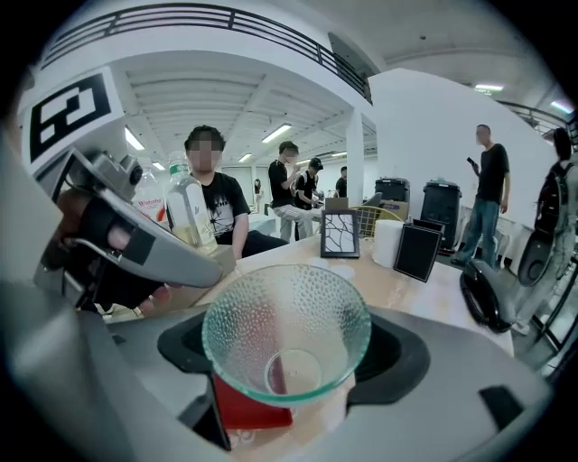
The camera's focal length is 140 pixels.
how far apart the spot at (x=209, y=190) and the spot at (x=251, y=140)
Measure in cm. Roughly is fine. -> 303 centimetres
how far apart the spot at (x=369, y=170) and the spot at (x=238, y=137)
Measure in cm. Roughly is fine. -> 326 centimetres
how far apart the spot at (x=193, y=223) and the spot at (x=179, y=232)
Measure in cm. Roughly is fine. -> 4 centimetres
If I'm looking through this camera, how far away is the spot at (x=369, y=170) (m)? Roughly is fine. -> 2.97 metres
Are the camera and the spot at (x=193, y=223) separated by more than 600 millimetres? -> no
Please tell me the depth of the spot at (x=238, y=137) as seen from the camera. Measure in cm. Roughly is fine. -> 259 centimetres
